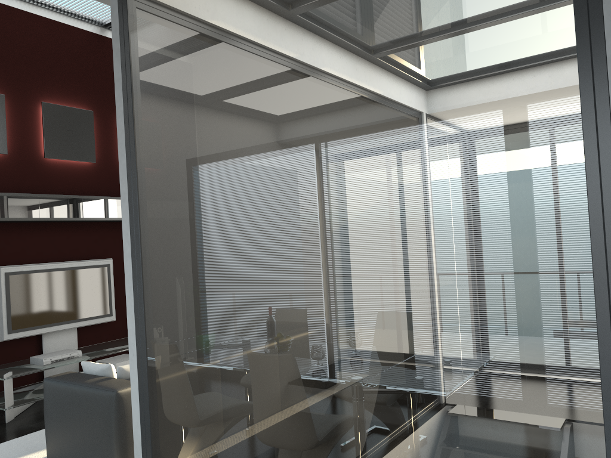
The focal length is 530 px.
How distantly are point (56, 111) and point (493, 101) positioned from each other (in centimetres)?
631

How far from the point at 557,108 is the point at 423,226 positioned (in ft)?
1.45

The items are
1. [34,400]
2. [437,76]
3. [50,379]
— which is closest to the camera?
[437,76]

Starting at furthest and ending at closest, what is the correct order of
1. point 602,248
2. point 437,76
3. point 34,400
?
point 34,400 → point 437,76 → point 602,248

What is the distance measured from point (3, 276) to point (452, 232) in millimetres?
5657

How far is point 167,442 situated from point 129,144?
1212mm

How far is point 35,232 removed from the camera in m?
6.21

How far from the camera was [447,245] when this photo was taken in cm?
143

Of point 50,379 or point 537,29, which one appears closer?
point 537,29

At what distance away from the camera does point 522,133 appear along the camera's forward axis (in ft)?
4.30

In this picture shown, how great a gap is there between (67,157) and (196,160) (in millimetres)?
5265

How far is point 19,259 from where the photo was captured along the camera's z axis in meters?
6.05

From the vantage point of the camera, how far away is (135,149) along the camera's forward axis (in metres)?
2.17

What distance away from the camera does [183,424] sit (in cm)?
204

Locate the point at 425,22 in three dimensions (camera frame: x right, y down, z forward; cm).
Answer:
(33, -57, 145)

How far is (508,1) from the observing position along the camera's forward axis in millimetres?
1325

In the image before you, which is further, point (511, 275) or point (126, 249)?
point (126, 249)

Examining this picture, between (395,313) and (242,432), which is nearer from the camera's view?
(395,313)

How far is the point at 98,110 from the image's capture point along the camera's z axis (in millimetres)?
7002

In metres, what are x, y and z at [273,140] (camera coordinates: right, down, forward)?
(-0.11, -0.29, 1.76)

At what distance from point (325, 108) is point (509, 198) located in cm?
62

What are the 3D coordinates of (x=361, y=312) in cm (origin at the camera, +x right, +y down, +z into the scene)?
(17, 25, 158)

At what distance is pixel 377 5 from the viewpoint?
1.53 metres
